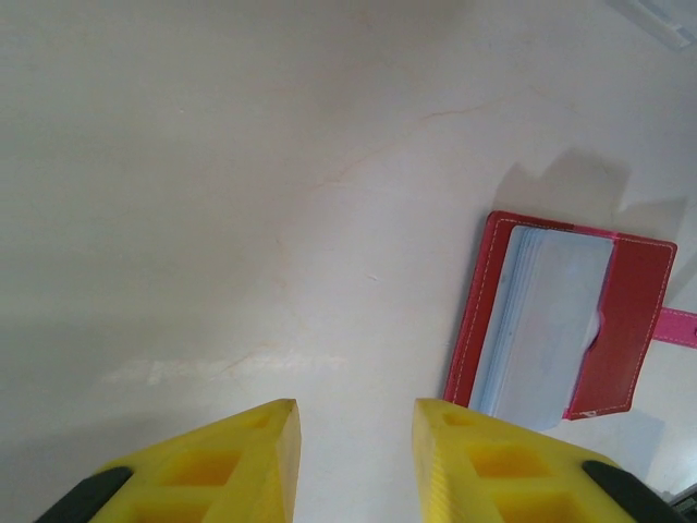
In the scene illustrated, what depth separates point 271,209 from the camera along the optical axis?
12.0cm

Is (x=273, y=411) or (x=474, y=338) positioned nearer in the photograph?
(x=273, y=411)

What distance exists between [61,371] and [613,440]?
324 millimetres

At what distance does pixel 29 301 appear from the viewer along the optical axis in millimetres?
95

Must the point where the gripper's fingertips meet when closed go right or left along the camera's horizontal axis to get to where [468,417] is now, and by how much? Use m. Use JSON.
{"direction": "right", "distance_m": 0.021}

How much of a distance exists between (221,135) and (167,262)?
35 mm

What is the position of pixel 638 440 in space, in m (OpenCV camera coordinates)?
(0.213, 0.132, 0.311)

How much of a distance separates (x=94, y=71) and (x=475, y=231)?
131mm

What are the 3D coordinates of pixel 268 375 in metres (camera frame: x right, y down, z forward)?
(-0.025, 0.035, 0.133)

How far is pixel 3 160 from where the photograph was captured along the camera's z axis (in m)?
0.09

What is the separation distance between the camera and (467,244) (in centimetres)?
16.5

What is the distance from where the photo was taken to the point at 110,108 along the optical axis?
3.72 inches

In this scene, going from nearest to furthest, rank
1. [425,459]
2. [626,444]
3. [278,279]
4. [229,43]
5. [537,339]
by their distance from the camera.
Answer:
1. [425,459]
2. [229,43]
3. [278,279]
4. [537,339]
5. [626,444]

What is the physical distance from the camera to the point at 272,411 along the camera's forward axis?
0.275ft

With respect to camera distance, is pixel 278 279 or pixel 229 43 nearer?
pixel 229 43

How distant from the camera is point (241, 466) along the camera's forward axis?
2.55 inches

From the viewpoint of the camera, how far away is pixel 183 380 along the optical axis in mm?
119

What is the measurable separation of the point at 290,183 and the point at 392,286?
53mm

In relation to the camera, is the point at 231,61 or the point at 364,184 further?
the point at 364,184

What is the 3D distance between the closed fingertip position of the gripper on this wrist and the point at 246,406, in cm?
5.1

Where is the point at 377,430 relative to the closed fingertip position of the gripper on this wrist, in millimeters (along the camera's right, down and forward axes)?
(9, 30, 70)

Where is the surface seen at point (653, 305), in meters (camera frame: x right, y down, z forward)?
(0.175, 0.026, 0.243)

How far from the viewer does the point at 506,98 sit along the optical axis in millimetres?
157

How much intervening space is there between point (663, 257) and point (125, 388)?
269mm

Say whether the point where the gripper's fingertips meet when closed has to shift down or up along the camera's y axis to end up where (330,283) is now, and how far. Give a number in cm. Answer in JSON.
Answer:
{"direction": "up", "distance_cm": 2.8}

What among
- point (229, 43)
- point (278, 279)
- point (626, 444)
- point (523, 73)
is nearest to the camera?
point (229, 43)

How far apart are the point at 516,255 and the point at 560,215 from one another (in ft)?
0.14
